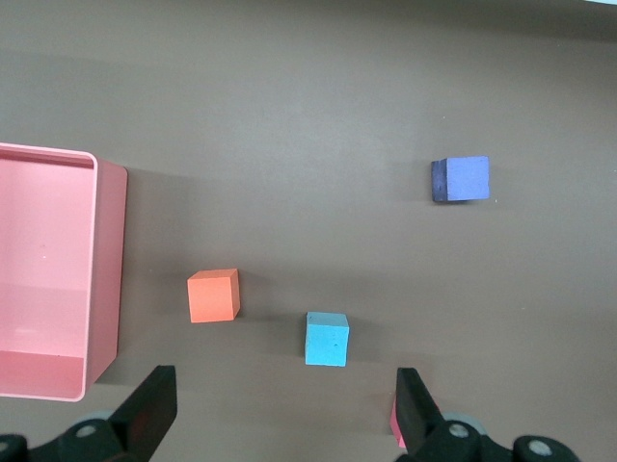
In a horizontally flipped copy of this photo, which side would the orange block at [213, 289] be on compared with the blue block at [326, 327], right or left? right
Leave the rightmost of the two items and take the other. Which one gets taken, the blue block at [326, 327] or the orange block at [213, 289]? the orange block
